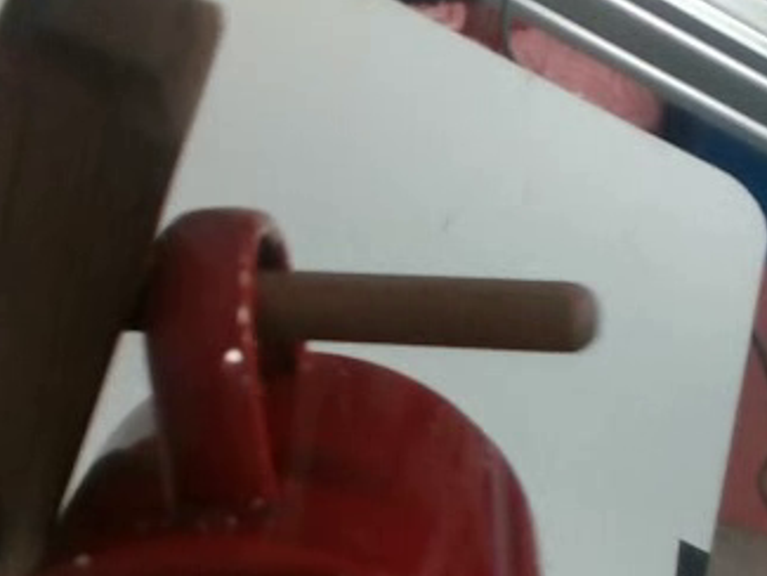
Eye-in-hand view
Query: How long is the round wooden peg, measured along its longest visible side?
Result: 1.8 inches
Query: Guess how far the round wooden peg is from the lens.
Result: 7.5 inches
